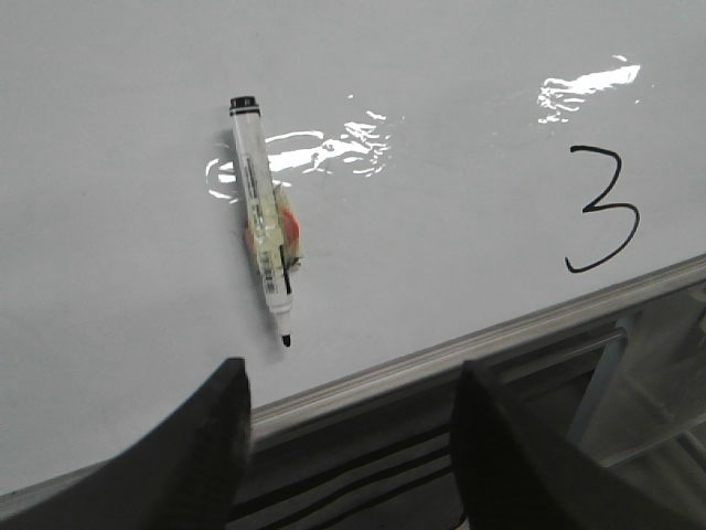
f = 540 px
How distant is the surface at x=677, y=154 from the surface at x=73, y=353? -> Approx. 406 mm.
I need the actual distance from the surface at x=201, y=505 to the surface at x=437, y=181, not the on-screen one. -> Approx. 276 mm.
Where along the depth axis is the surface at x=201, y=505, counting from the camera? -> Approx. 82 mm.
Give me the range from the camera to the surface at x=677, y=154. -> Approx. 387 mm.
